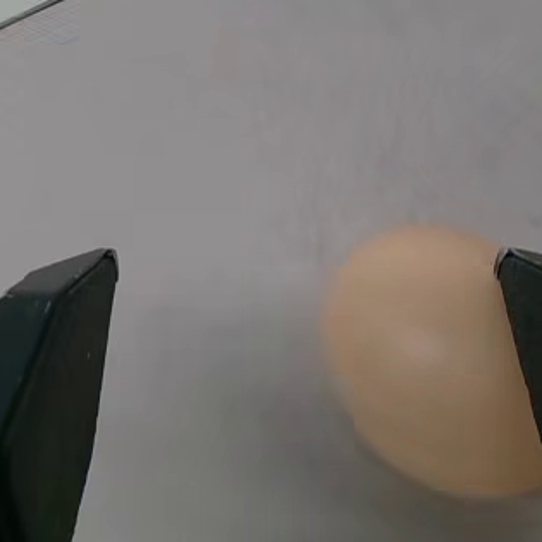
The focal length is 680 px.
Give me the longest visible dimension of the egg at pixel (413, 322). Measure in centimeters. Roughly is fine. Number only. 4
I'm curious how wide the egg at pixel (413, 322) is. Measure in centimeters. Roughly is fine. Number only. 3
